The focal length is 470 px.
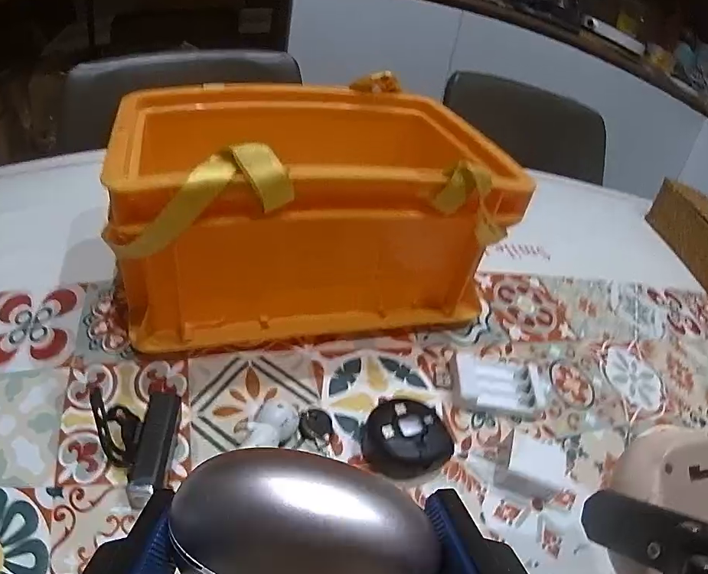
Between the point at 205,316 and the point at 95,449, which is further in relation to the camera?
the point at 205,316

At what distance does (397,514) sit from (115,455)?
0.233 meters

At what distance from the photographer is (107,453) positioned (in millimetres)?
247

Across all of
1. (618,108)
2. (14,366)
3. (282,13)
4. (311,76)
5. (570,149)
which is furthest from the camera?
(618,108)

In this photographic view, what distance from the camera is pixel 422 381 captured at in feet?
1.162

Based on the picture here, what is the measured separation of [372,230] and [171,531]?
248 millimetres

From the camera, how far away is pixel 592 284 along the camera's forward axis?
0.529 meters

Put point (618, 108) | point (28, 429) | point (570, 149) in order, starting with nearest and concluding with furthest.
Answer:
point (28, 429) < point (570, 149) < point (618, 108)

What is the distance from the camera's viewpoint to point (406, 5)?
3.009ft

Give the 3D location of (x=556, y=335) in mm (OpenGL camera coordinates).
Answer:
(201, -41, -433)

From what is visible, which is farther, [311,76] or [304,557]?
[311,76]

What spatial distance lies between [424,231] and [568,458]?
0.671 feet

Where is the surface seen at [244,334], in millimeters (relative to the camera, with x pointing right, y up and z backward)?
(-79, -34, -335)

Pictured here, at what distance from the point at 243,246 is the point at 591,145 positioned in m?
0.785

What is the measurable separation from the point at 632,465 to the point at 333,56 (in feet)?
3.304

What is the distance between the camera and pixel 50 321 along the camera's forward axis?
33.1 cm

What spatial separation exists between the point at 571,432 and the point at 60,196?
0.591 metres

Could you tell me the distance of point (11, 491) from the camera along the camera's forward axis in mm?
217

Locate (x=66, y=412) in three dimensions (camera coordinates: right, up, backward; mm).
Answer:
(-197, -80, -271)

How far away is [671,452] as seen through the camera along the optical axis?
13.6cm

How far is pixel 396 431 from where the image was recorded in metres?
0.284

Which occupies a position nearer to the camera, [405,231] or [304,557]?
[304,557]

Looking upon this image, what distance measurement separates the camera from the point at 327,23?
0.901 meters
